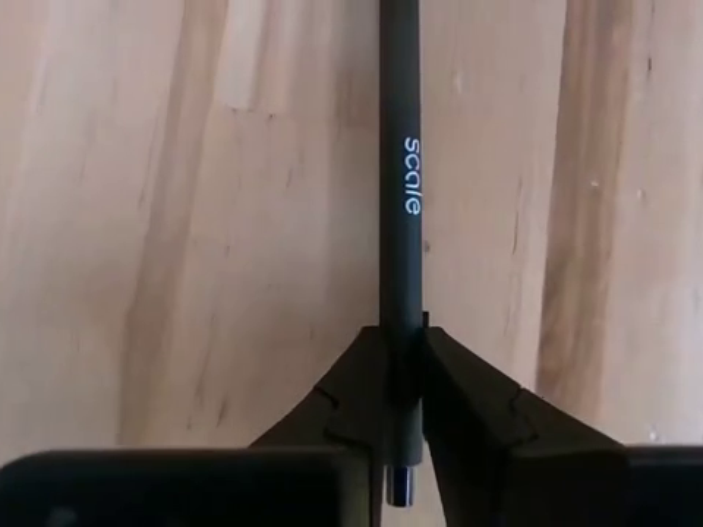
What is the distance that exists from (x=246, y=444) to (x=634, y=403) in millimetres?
75

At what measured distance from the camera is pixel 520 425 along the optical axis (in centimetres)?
6.1

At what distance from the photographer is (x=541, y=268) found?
9.2 cm

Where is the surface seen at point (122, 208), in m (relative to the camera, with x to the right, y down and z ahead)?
(-0.041, -0.010, 0.085)

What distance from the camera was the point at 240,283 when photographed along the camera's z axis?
0.085 metres

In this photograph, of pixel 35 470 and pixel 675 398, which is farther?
pixel 675 398

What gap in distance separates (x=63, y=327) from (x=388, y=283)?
57mm

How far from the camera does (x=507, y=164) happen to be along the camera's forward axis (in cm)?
9.2

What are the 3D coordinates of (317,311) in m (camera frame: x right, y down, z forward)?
(-0.006, 0.008, 0.082)

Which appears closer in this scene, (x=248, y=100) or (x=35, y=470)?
(x=35, y=470)

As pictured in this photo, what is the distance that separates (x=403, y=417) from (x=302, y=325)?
24 mm

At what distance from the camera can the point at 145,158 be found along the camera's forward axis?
85mm

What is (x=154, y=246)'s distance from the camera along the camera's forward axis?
8.5cm

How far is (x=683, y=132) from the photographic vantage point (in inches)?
3.77

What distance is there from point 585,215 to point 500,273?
0.021m

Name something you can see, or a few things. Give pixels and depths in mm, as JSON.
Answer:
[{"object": "black pen", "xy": [399, 192], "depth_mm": 79}]

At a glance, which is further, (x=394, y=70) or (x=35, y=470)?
(x=394, y=70)

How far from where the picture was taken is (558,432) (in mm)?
59
